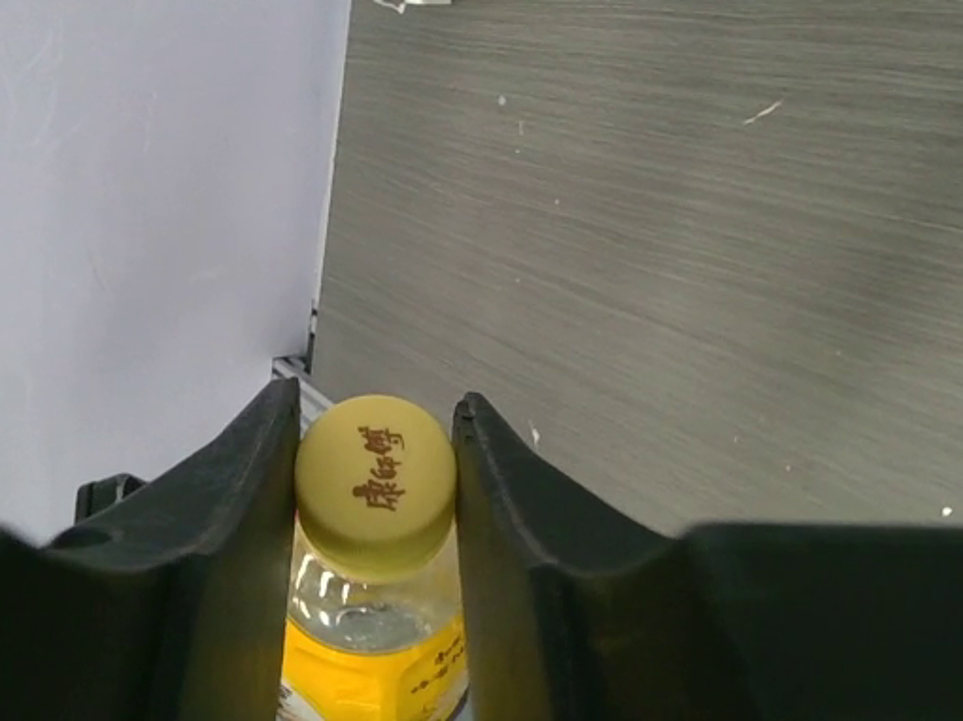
Q1. The yellow cap located at 374,459: how wide? (in cm)
A1. Around 2.6 centimetres

Q2. I'm wondering how far the yellow cap located at 374,459 is from the bottle located at 374,633. (in cm)
A2. Around 6.0 centimetres

Q3. distance camera the bottle located at 374,633
(in cm)
A3. Around 16.4 centimetres

